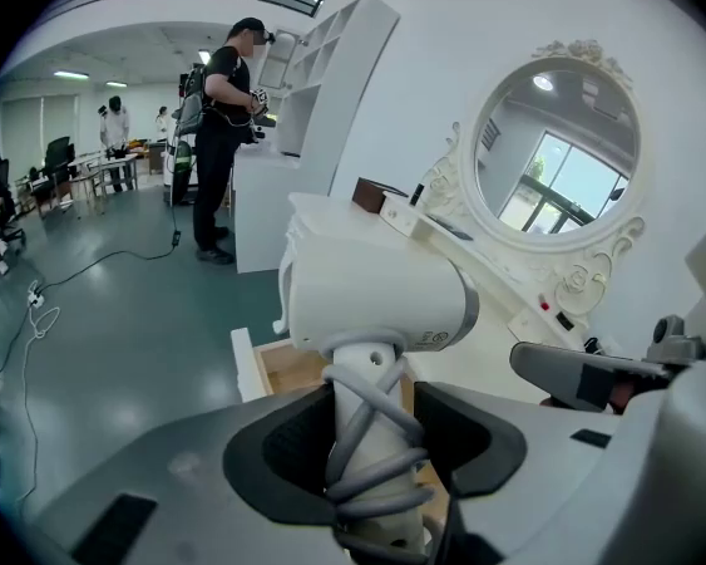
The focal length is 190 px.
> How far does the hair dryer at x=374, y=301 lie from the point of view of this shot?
roughly 3.6 inches
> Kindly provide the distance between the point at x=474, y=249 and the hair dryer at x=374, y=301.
roughly 17.9 inches
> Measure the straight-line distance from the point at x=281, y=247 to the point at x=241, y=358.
roughly 48.4 inches
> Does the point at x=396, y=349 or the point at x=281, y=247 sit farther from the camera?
the point at x=281, y=247
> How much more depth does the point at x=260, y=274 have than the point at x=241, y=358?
roughly 43.8 inches
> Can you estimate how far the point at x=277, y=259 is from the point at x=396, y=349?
roughly 55.0 inches
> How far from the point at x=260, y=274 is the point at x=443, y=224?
roughly 48.3 inches
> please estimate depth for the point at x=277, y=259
roughly 53.3 inches
